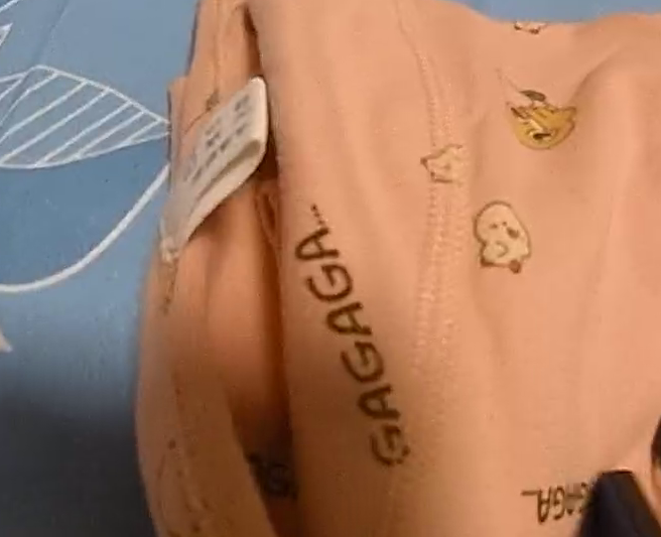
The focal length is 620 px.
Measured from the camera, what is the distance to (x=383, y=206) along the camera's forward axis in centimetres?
10.0

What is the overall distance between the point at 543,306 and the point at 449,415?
0.029 metres

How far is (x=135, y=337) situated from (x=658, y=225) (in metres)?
0.112

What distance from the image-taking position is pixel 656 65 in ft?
0.469

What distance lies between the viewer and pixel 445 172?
0.108m

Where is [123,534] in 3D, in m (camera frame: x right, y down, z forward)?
(-0.040, 0.047, 0.101)

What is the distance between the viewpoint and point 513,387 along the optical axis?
0.094 meters

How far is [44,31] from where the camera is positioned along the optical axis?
0.151 meters

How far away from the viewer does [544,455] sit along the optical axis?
92mm

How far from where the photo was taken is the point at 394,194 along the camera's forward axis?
102mm

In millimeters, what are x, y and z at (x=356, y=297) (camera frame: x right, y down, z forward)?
(4, 4, 91)

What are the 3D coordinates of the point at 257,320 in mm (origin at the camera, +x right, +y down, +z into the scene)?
(-12, 8, 97)

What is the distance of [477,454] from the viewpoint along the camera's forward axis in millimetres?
85

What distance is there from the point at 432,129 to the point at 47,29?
0.114 m

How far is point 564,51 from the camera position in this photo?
0.148m

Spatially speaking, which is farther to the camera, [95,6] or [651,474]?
[95,6]

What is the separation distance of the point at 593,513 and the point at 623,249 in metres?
0.054

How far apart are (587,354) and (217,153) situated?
7.4cm

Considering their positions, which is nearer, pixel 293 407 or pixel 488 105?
pixel 293 407

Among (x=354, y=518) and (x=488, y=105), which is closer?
(x=354, y=518)

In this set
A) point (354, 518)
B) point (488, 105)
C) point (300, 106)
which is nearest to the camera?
point (354, 518)

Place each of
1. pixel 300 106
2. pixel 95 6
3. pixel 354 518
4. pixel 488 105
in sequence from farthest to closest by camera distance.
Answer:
1. pixel 95 6
2. pixel 488 105
3. pixel 300 106
4. pixel 354 518

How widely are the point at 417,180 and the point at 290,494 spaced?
56 millimetres
